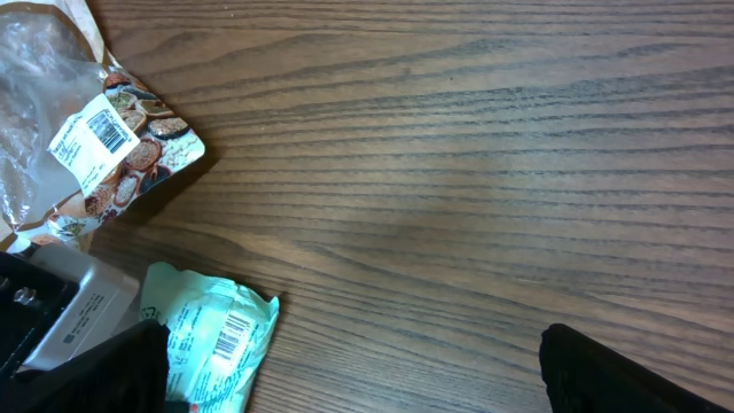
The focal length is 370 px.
estimated 3D distance, the spot at pixel (62,374) to the spot at pixel (256,367): 6.4 in
the spot at pixel (104,31) distance from viewpoint: 9.7 in
camera range to the spot at pixel (515,240): 7.4 in
the spot at pixel (256,367) depth estimate: 8.4 in
est. distance the spot at pixel (104,31) to the spot at pixel (76,78): 1.8 in
